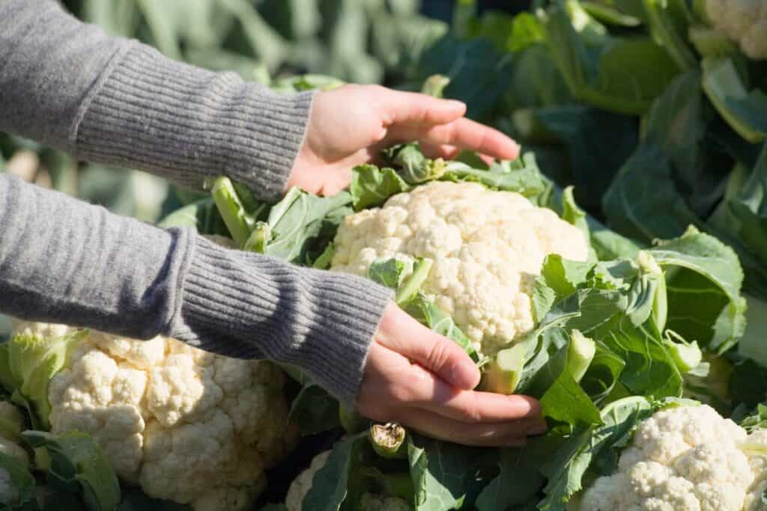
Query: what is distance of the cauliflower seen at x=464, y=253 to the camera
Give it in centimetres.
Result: It's 98.2 cm away.
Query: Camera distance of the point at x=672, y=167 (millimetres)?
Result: The depth is 1197 mm.
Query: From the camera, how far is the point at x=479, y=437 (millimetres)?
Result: Its depth is about 919 mm.
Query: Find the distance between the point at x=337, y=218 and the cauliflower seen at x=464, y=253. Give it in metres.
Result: The distance is about 0.122 m.
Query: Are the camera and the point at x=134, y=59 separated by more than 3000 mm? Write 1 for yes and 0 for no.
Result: 0
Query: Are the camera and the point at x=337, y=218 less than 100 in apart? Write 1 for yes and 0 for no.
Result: 1
